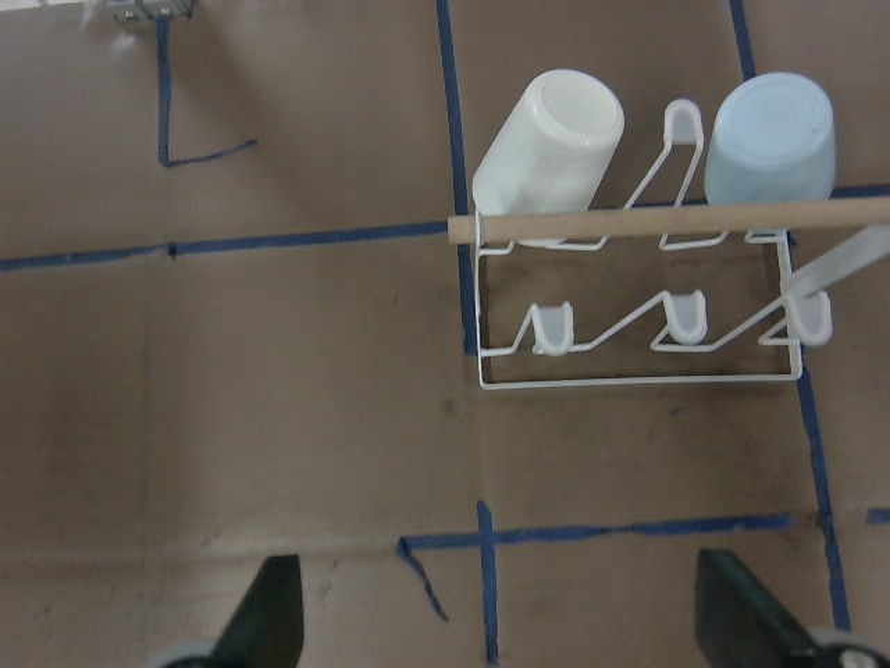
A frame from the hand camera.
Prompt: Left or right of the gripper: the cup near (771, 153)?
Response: Right.

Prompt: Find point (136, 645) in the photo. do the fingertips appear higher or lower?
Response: Higher.

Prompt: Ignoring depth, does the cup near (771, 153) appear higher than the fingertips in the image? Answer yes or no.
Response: Yes.

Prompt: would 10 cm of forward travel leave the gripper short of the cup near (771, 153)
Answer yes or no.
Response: Yes.

